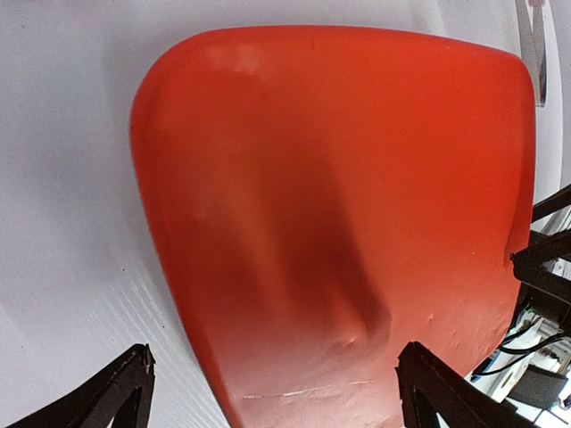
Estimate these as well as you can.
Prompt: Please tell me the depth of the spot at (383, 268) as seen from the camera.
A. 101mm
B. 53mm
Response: A.

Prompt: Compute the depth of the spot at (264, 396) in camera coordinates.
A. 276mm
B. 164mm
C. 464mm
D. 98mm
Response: D.

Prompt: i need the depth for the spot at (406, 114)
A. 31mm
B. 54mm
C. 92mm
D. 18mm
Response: C.

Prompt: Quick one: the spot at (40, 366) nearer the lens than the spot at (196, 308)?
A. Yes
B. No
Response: B.

